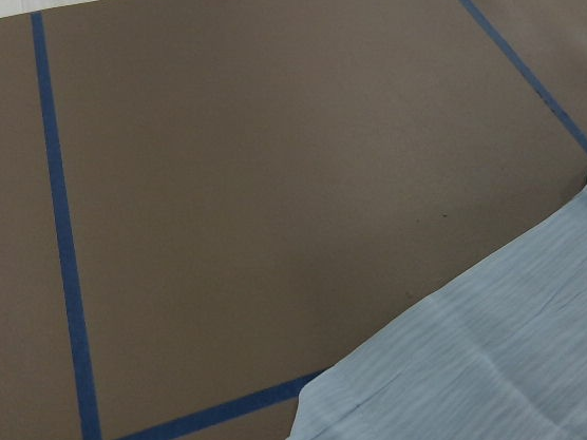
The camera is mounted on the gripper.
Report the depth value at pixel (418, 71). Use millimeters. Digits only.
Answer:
435
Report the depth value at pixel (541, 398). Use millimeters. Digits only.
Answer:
289
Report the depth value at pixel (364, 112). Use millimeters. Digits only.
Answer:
406
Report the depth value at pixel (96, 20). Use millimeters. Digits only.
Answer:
451
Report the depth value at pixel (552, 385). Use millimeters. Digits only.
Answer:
294
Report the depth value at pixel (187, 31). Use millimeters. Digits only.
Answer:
449
